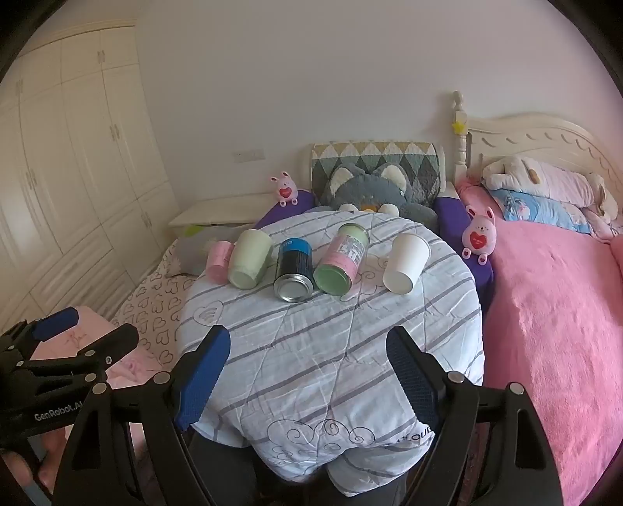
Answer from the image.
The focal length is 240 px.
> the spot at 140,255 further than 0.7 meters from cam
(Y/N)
Y.
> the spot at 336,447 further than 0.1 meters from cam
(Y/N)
Y.
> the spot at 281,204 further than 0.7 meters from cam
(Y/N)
Y.
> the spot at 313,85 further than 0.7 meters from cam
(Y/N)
Y.
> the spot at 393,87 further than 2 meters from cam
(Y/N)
N.
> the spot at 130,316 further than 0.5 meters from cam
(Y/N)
Y.
